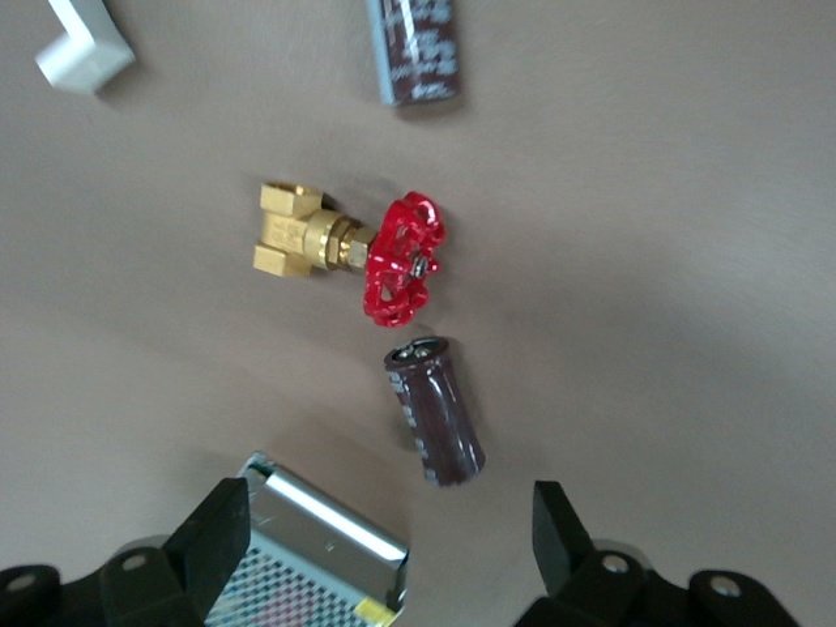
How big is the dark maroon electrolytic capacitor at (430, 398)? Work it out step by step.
Actual size ≈ 6.5 cm
Edges: (412, 341), (457, 482)
Apparent size = √((457 − 412)² + (482 − 341)²) = 148 px
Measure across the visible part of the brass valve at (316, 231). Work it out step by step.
Actual size ≈ 2.9 cm
Edges: (313, 265), (321, 192)
Apparent size = √((321 − 313)² + (265 − 192)²) = 73 px
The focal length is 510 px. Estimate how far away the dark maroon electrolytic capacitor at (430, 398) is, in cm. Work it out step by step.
Depth = focal length × actual size ÷ apparent size = 510 × 6.5 ÷ 148 = 22.4 cm
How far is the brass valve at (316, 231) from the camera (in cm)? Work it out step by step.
Depth = focal length × actual size ÷ apparent size = 510 × 2.9 ÷ 73 = 20.3 cm
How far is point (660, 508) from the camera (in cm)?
25.1
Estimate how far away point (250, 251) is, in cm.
22.5
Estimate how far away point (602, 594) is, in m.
0.096
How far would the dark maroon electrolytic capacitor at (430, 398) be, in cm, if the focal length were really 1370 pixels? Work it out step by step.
Depth = focal length × actual size ÷ apparent size = 1370 × 6.5 ÷ 148 = 60.2 cm
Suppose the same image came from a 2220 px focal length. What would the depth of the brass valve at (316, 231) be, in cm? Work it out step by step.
Depth = focal length × actual size ÷ apparent size = 2220 × 2.9 ÷ 73 = 88.2 cm
